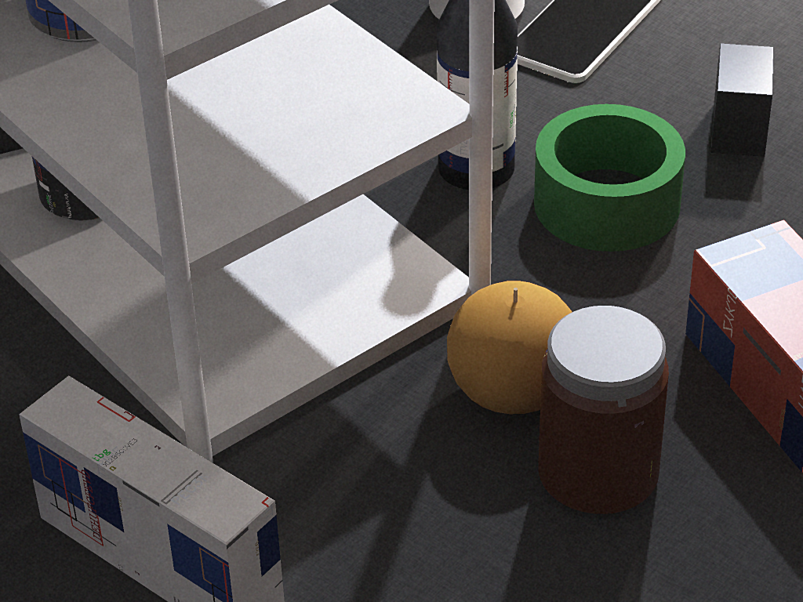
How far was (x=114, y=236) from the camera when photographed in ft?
4.51

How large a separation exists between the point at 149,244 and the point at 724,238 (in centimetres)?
43.0

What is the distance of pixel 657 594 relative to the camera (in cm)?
115.7

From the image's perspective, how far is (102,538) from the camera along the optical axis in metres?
1.17

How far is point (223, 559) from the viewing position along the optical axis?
1.08m

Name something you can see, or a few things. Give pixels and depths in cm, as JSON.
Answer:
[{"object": "box", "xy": [150, 502], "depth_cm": 110.4}]

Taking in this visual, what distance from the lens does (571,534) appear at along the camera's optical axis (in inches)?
46.89

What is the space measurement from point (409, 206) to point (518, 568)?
13.09 inches

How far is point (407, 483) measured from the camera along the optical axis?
1.22 metres

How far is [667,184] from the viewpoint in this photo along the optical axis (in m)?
1.35

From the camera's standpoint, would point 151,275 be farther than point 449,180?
No

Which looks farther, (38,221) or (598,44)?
(598,44)

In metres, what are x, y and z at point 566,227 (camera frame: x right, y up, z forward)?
(0.111, 0.049, 1.375)

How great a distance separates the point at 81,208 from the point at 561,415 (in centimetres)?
39.7

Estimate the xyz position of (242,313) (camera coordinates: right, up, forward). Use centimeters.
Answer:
(-10.2, -0.8, 131.5)

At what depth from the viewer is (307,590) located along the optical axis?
3.820ft

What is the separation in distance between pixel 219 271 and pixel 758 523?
39.2 centimetres
